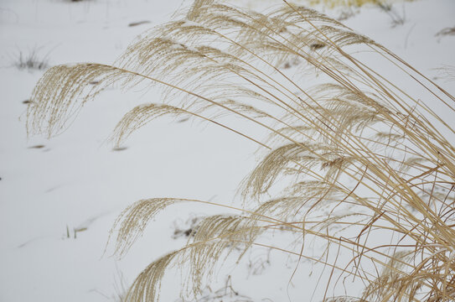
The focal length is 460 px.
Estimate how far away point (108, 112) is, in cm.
302.6
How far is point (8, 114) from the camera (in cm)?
294.4
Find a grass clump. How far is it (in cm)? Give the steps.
Position in the image: (31, 59)
Endpoints: (14, 59), (48, 60)
Size in pixels = √((48 - 14)² + (60 - 59)²) = 34 px
Physical size ≈ 24.0 cm
Distance from the camera = focal length × physical size / size in pixels = 460 × 24.0 / 34 = 324.7 cm
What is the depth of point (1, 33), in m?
3.676
